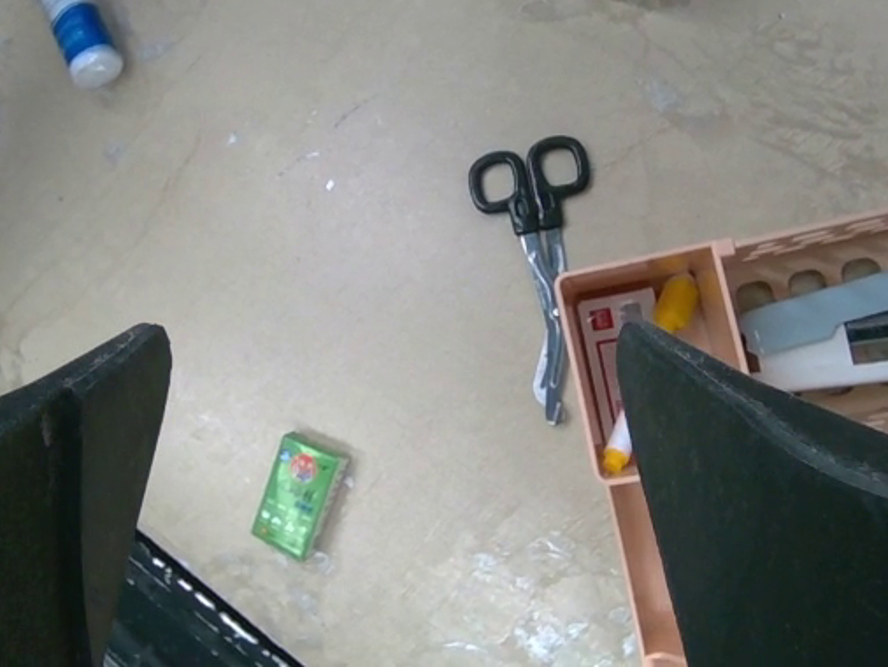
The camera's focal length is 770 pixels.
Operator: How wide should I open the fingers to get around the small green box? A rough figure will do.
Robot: 0.04 meters.
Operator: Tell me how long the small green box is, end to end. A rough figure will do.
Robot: 0.06 meters.
